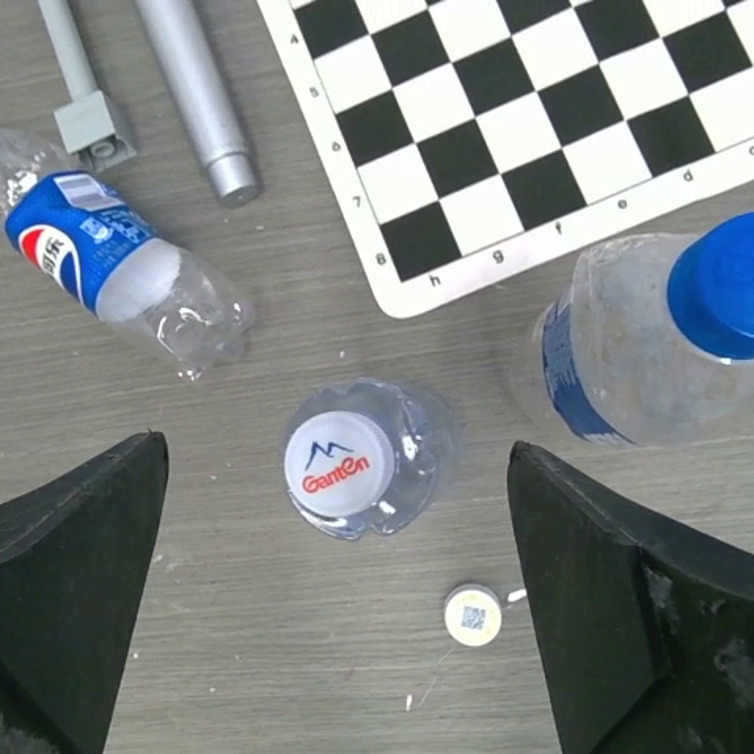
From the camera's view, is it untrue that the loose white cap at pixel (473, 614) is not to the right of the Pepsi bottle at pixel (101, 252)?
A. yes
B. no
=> A. yes
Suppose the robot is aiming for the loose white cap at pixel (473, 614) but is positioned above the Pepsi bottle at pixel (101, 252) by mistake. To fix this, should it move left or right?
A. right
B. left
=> A. right
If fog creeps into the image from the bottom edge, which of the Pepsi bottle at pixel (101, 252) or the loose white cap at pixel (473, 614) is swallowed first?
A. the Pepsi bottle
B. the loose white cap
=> B. the loose white cap
